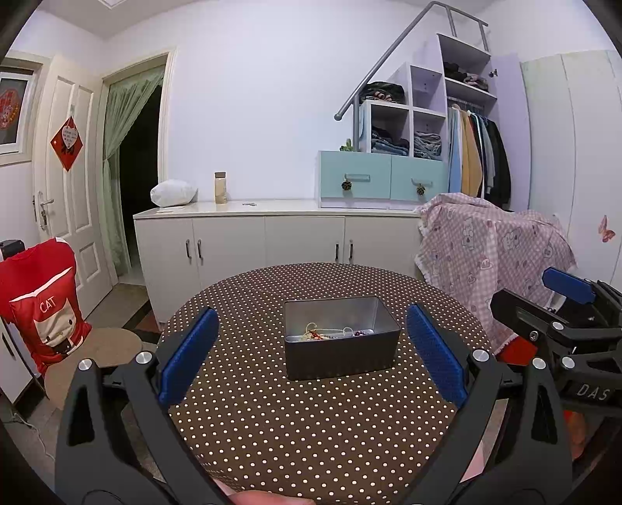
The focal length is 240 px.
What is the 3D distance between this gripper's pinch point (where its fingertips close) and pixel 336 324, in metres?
0.244

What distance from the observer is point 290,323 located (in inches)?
13.42

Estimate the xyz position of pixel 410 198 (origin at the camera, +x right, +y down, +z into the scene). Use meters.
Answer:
(0.526, -0.224, 1.207)

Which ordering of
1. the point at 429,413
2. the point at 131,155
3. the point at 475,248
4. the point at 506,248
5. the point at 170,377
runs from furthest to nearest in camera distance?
the point at 131,155 > the point at 475,248 > the point at 506,248 > the point at 429,413 > the point at 170,377

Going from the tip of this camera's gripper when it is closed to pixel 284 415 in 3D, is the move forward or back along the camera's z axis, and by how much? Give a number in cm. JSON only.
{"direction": "forward", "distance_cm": 7.9}

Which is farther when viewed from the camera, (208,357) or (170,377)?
(208,357)

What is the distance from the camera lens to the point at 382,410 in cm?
21.4

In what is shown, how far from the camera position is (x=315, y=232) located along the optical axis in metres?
1.131

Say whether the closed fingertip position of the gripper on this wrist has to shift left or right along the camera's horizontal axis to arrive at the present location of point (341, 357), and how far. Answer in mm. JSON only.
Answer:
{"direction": "right", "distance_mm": 34}

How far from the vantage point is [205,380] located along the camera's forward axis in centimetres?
24.6

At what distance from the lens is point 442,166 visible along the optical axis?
1.158 m

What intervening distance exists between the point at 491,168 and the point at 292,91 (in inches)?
52.73

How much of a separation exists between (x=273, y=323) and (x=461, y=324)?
33.6 centimetres

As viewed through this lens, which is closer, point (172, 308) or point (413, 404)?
point (413, 404)

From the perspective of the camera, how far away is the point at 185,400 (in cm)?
20.6

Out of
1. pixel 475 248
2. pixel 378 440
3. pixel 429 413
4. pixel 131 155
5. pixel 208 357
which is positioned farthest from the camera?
pixel 131 155

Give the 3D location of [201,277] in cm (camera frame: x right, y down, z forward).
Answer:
(-58.9, 19.9, 116.6)

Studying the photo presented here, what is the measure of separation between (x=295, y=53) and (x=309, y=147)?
27.75 inches

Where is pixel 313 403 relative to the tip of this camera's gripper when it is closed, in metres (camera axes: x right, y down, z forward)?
(0.001, 0.151, 0.098)

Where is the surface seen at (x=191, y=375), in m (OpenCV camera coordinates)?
(-0.050, 0.056, 0.079)

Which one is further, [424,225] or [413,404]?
[424,225]

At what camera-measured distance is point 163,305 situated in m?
1.216

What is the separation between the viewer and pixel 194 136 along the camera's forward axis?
1.399 m

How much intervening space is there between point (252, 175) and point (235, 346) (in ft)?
4.385

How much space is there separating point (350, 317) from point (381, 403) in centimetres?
14.9

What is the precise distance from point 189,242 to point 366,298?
1.044m

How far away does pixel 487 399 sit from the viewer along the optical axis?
0.046 metres
